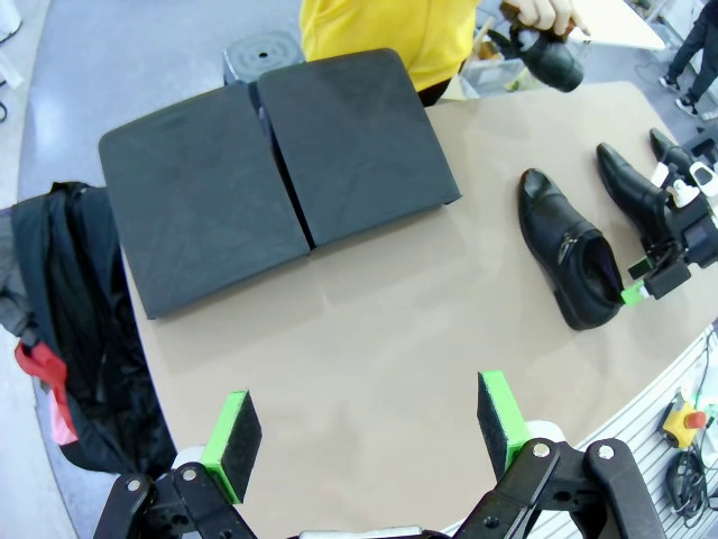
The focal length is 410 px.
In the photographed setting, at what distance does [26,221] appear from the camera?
0.639 metres

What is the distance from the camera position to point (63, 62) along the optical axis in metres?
1.761

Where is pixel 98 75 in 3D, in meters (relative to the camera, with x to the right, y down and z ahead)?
(-1.482, -1.119, 1.742)

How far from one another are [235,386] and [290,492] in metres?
0.148

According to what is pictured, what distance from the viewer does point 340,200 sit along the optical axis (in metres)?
0.503

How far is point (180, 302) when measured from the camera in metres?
0.445

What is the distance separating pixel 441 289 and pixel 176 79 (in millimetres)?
1913

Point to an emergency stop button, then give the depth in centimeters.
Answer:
[690,422], 59.4 centimeters

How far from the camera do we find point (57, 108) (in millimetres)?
1642

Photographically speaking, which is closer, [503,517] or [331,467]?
[503,517]

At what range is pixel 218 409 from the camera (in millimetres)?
467

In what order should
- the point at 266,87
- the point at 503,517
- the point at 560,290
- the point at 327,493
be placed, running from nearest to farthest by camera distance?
the point at 503,517, the point at 327,493, the point at 266,87, the point at 560,290

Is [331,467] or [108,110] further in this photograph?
[108,110]

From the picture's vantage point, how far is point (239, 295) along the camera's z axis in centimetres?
51.8

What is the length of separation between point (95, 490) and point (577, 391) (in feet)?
5.096

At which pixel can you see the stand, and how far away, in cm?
(281, 170), 50.1 cm

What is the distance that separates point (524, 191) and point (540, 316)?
199 mm

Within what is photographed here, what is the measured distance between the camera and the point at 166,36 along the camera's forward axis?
1881 mm

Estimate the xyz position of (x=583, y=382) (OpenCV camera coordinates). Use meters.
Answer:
(0.332, 0.159, 0.538)

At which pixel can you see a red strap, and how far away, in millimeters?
(45,364), 714 millimeters
